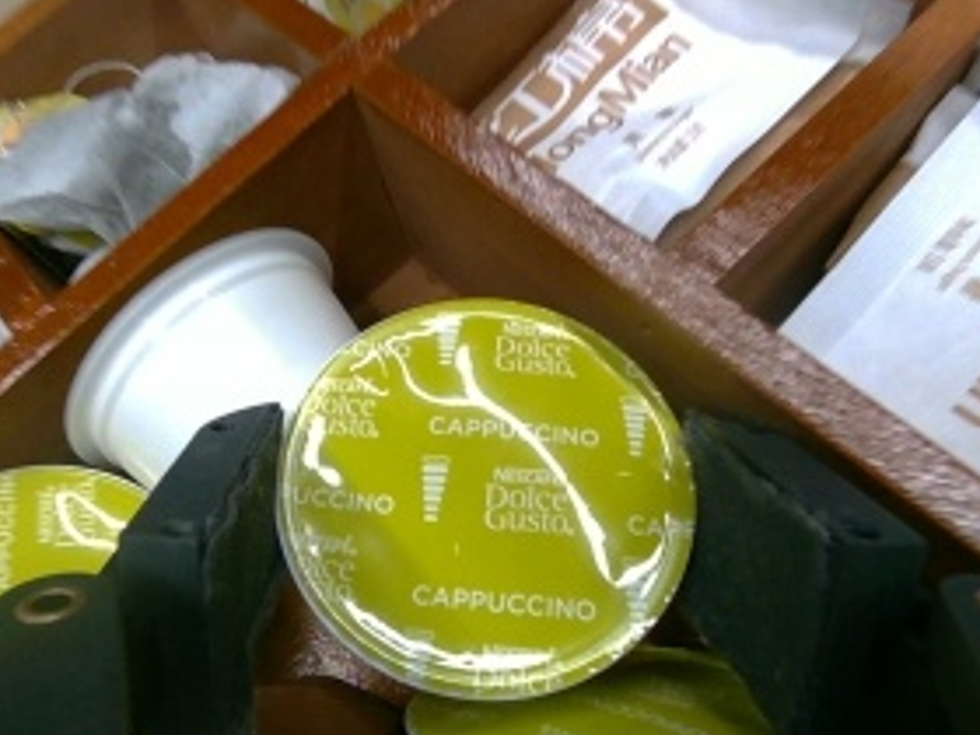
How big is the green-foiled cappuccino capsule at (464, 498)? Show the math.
Actual size ≈ 4.5 cm
Endpoints: (281, 498), (694, 498)
Size in the image = 694 - 281 = 413 px
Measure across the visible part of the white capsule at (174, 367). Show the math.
Actual size ≈ 4.8 cm
Endpoints: (63, 426), (330, 286)
Size in the image = sqrt((330 - 63)^2 + (426 - 286)^2) = 301 px
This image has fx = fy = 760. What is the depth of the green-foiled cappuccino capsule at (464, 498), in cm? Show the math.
Depth = focal length * actual size / size in the image = 760 * 4.5 / 413 = 8.3 cm
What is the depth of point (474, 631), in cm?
8.1
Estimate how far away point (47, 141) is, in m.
0.12
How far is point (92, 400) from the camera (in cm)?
11.8
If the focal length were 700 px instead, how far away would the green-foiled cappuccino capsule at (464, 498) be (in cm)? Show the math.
Depth = focal length * actual size / size in the image = 700 * 4.5 / 413 = 7.6 cm
